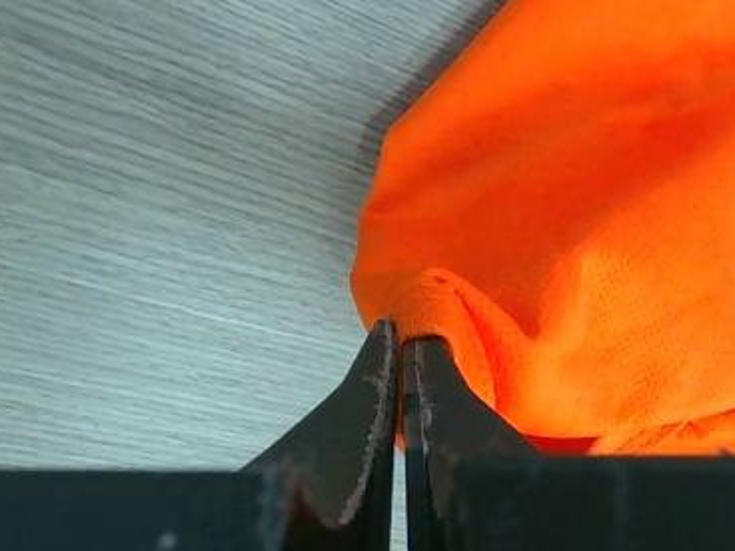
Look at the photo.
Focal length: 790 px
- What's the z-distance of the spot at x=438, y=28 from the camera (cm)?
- 21.9 cm
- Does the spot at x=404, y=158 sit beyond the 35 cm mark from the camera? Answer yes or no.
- no
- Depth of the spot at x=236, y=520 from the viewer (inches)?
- 1.3 in
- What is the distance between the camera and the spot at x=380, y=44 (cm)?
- 21.6 cm
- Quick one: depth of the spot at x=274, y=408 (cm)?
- 24.9 cm
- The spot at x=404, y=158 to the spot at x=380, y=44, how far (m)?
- 0.032 m
